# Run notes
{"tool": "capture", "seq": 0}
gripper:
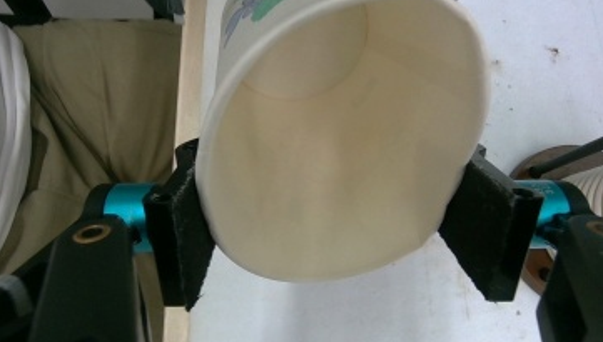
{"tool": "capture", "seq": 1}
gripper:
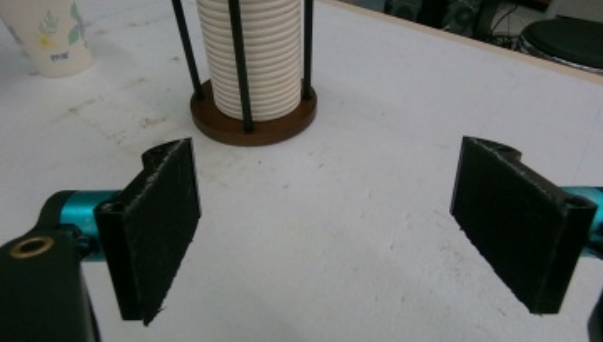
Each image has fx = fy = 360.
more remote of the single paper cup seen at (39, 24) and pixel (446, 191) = The single paper cup seen at (39, 24)
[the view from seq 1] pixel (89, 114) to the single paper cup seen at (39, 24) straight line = 0.10 m
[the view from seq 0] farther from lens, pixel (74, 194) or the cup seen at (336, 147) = Pixel (74, 194)
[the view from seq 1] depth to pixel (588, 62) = 0.88 m
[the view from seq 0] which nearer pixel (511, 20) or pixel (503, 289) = Pixel (503, 289)
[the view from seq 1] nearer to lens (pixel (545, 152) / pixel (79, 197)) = Pixel (79, 197)
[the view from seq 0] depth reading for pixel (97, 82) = 0.33 m
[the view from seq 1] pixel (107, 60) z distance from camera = 0.38 m
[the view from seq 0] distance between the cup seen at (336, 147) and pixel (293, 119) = 0.02 m
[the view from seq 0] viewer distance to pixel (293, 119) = 0.13 m
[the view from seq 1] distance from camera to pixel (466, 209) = 0.10 m
